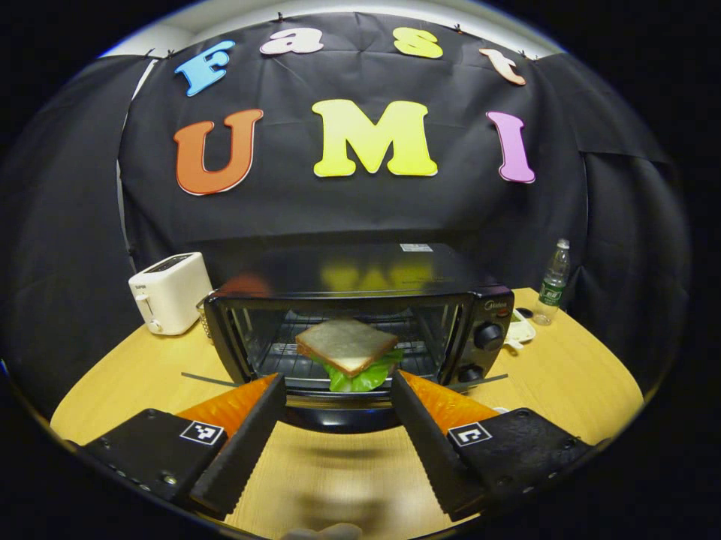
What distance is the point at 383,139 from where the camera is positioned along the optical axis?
54.1 cm

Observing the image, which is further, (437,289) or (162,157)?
(162,157)

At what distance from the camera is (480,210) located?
597 mm

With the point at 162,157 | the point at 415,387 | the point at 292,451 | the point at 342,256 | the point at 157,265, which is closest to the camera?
the point at 415,387

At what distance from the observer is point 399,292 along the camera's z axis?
8.42 inches

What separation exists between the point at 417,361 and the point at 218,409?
0.266m

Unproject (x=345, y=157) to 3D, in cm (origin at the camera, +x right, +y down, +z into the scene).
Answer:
(-3.3, -32.6, 55.0)

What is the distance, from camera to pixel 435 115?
0.522 meters

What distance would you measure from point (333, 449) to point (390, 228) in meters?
0.549

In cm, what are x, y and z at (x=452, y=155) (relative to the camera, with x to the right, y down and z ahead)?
(26.0, -36.0, 56.1)

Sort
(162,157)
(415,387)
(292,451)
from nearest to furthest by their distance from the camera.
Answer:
1. (415,387)
2. (292,451)
3. (162,157)

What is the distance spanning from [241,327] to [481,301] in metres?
0.253

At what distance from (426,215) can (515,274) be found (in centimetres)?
38.5

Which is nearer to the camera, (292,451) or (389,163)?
(292,451)

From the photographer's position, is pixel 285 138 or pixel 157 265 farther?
pixel 285 138

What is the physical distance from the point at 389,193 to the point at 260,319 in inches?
18.31

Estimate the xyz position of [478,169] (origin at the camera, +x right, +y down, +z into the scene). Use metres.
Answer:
(0.336, -0.321, 0.564)

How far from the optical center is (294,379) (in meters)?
0.272

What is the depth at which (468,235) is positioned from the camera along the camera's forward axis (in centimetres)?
61.8

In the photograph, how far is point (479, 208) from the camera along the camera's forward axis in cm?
59.5

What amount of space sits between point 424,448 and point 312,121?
2.325ft

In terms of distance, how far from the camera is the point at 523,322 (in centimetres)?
40.7

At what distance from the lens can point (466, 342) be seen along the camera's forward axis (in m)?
0.224
